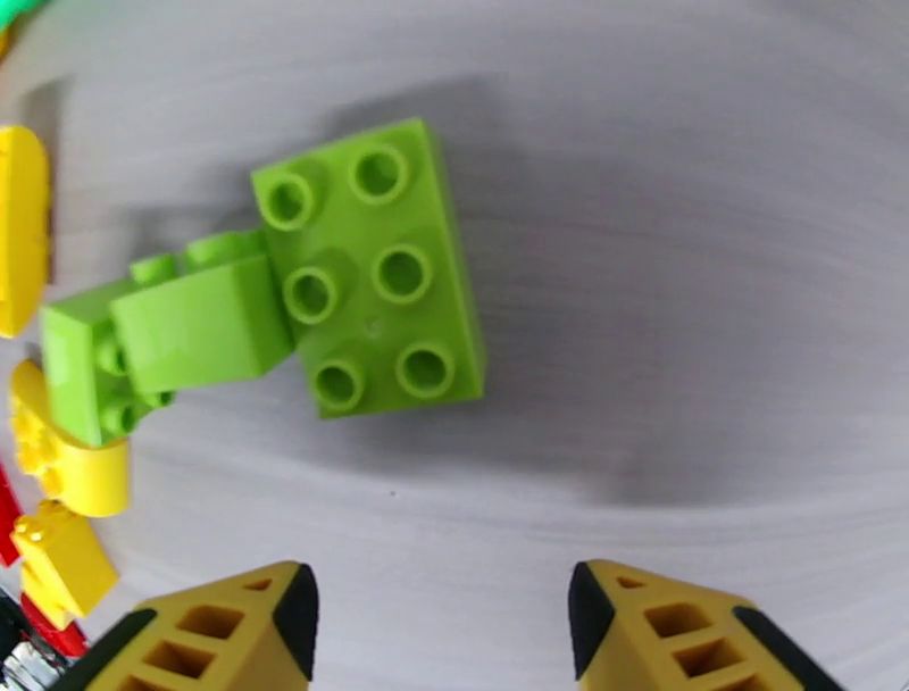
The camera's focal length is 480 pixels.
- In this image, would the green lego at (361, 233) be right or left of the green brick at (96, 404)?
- Right.
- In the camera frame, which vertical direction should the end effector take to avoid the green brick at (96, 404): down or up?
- Down.
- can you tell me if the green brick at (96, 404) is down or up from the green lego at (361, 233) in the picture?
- Down.
